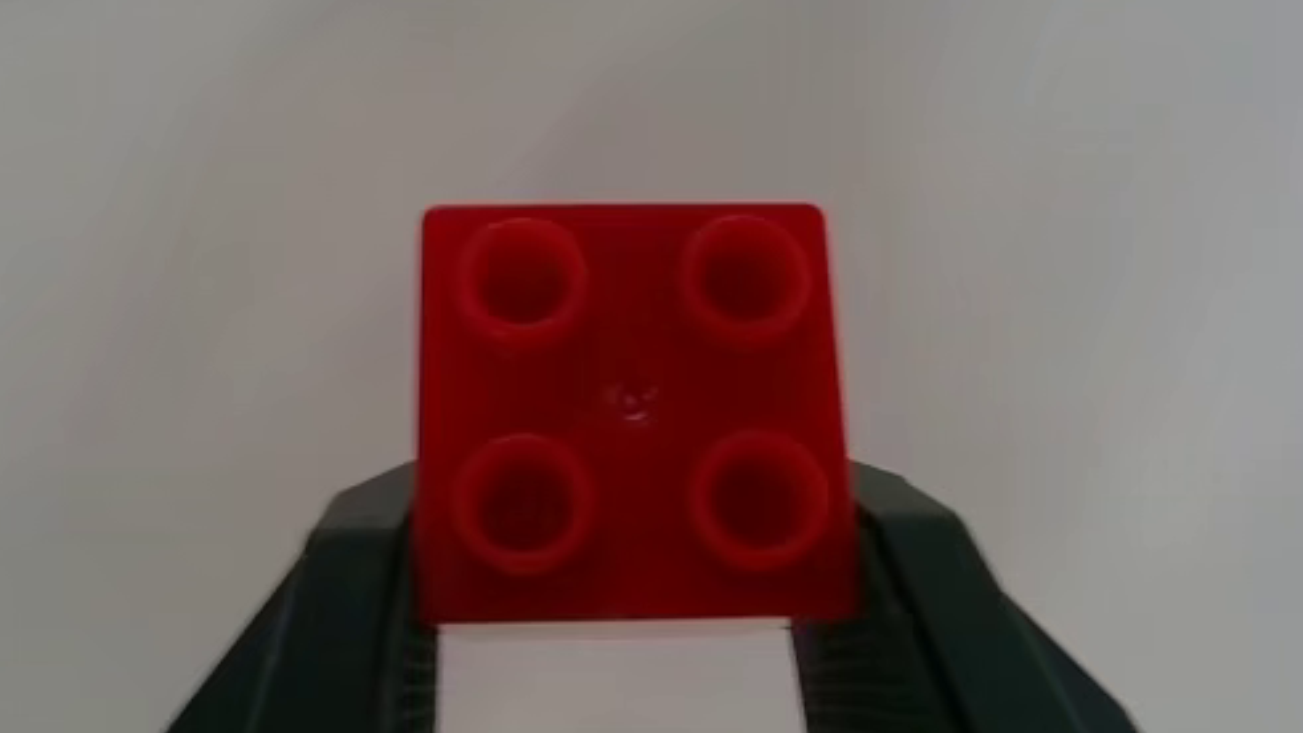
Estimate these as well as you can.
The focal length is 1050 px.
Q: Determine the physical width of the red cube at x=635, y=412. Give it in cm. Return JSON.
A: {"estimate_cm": 3.1}
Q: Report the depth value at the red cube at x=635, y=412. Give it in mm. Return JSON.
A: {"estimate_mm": 77}
